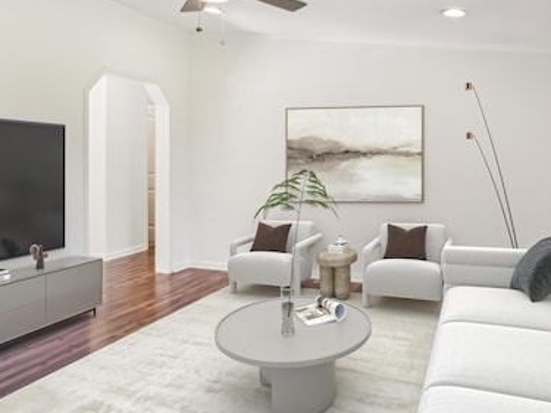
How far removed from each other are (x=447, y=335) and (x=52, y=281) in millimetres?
2970

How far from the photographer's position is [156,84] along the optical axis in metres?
5.55

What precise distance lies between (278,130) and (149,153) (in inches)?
116

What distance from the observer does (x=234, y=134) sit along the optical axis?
19.7 ft

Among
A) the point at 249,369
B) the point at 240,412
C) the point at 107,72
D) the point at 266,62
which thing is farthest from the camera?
the point at 266,62

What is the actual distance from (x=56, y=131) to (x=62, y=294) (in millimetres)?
1371

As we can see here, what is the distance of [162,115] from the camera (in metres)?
5.90

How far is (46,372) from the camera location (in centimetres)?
330

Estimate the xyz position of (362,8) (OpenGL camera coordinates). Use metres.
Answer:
(0.74, 1.68, -4.06)

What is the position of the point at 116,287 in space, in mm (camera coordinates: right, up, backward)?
(-1700, -859, -5487)

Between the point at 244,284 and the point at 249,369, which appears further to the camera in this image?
the point at 244,284

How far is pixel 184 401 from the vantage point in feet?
9.38

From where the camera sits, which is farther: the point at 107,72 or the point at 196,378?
the point at 107,72

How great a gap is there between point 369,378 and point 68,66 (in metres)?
3.59

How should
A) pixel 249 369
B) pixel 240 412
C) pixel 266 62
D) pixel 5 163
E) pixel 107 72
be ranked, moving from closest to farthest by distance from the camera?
pixel 240 412
pixel 249 369
pixel 5 163
pixel 107 72
pixel 266 62

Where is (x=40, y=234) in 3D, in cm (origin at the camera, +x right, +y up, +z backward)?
(-194, -22, -423)

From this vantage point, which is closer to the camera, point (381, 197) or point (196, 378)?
point (196, 378)

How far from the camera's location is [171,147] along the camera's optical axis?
5918mm

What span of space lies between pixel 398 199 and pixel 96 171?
4161 mm

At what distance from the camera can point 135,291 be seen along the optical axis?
17.3ft

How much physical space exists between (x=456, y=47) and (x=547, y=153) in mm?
1453

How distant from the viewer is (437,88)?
5.21m

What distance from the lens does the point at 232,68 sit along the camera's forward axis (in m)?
5.96
